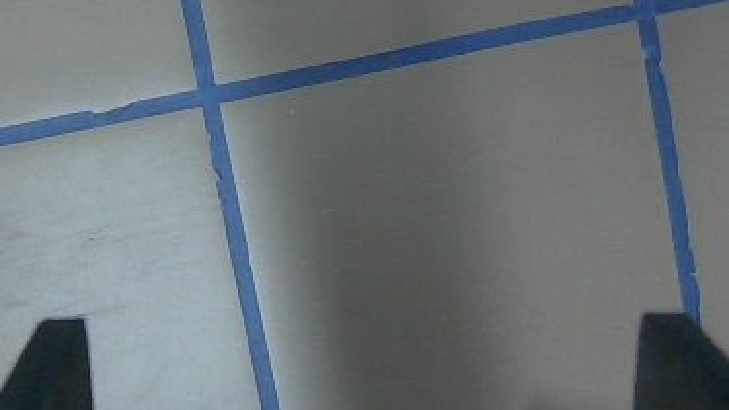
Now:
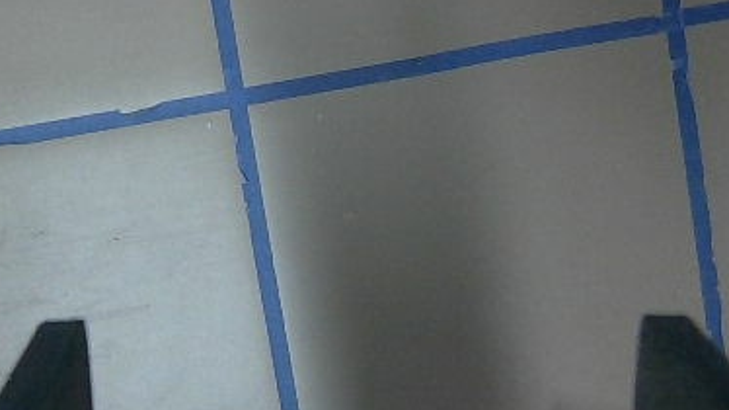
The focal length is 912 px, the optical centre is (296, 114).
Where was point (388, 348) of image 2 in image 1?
[367, 343]
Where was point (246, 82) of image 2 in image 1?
[218, 80]
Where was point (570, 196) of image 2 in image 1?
[545, 186]
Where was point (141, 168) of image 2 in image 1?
[114, 168]
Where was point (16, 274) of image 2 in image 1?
out of view
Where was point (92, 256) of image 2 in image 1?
[68, 257]
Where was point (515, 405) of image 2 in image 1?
[495, 397]
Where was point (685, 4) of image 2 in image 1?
out of view
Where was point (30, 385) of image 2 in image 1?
on the gripper
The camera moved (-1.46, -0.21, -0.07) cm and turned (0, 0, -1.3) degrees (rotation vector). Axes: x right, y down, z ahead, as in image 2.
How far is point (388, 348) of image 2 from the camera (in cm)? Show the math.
Same point in image 1: (367, 343)
Lens distortion: small
With the camera's turn undone = (367, 343) rotated by (0, 0, 1.3) degrees = (362, 345)
Parallax in x = 362 − 388 = -26 px
Pixels from centre = 362 − 296 = 66 px
Depth = (focal length × move right − pixels from centre × move ahead) ÷ parallax = (912 × (-1.46) − 66 × (-0.07)) ÷ (-26) = (-1331.52 − (-4.62)) ÷ (-26) = -1326.9 ÷ (-26) = 51.0 cm
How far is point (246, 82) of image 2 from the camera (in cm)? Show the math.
Same point in image 1: (218, 80)
Lens distortion: small
With the camera's turn undone = (218, 80) rotated by (0, 0, 1.3) degrees = (219, 78)
Parallax in x = 219 − 246 = -27 px
Pixels from centre = 219 − 296 = -77 px
Depth = (focal length × move right − pixels from centre × move ahead) ÷ parallax = (912 × (-1.46) − (-77) × (-0.07)) ÷ (-27) = (-1331.52 − 5.39) ÷ (-27) = -1336.91 ÷ (-27) = 49.5 cm
